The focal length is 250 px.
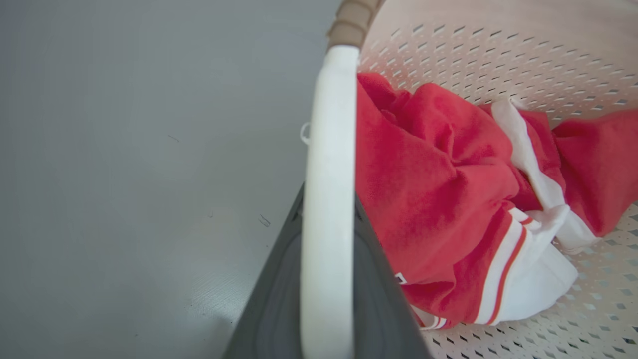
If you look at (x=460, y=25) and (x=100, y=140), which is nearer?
(x=460, y=25)

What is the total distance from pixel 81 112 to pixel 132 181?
0.303 feet

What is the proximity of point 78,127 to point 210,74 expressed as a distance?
0.148 meters

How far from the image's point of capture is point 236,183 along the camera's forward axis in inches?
10.39

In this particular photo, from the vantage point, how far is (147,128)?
0.254 meters

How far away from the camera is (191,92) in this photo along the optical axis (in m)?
0.263

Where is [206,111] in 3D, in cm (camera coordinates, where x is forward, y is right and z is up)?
(26.3, -12.1, 6.6)

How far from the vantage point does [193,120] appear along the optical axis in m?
0.260

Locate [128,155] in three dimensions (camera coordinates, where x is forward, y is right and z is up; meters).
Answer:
(0.249, -0.198, 0.017)

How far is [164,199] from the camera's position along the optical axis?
0.249m

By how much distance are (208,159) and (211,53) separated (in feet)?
0.397

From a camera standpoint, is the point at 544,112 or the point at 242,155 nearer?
the point at 544,112

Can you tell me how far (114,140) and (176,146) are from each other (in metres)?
0.064

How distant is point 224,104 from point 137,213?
144 mm

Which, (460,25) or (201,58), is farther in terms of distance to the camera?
(201,58)

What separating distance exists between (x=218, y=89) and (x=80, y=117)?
0.145 m

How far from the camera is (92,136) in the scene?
0.244 metres

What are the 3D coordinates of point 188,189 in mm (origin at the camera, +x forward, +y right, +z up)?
(253, -136, -19)

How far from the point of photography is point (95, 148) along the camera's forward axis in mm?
245

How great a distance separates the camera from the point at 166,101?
259 millimetres

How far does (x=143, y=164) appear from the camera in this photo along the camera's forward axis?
0.249 metres
